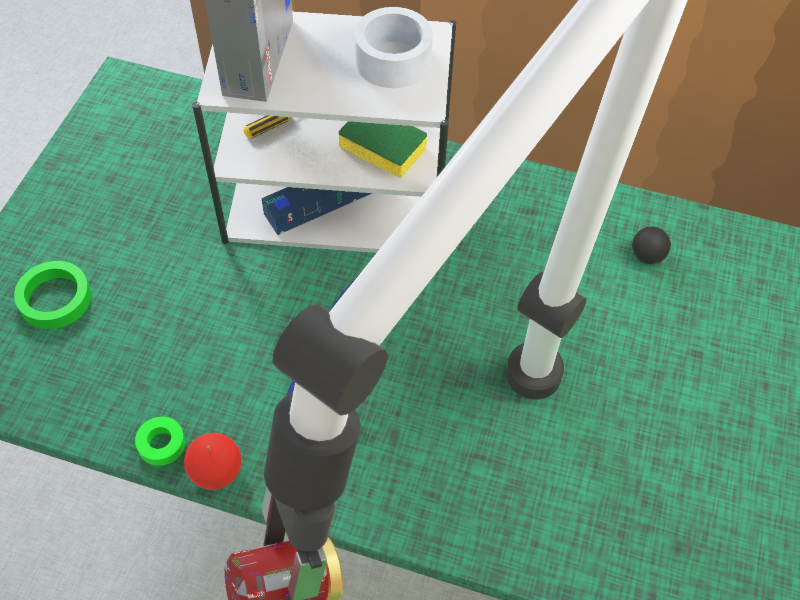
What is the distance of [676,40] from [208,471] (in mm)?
1098

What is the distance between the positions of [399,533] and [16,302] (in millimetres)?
644

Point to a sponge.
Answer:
[384,144]

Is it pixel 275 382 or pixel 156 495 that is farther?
pixel 156 495

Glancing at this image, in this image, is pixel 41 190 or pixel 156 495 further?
pixel 156 495

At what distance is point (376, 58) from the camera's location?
1.28 metres

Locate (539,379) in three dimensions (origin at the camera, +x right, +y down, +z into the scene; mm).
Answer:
(191, 109, 1379)

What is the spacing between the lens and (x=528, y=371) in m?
1.37

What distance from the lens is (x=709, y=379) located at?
1424mm

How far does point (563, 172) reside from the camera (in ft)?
5.35

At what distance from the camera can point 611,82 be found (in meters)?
1.00

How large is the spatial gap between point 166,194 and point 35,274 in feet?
0.79

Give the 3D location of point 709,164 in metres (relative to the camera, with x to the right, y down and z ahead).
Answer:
(0.604, -0.264, 1.967)

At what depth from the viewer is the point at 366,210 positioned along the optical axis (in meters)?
1.57

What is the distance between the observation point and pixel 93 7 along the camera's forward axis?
314.0 centimetres

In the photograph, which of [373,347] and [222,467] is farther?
[222,467]

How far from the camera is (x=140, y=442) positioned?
4.380 feet

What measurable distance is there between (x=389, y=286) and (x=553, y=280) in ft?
1.61
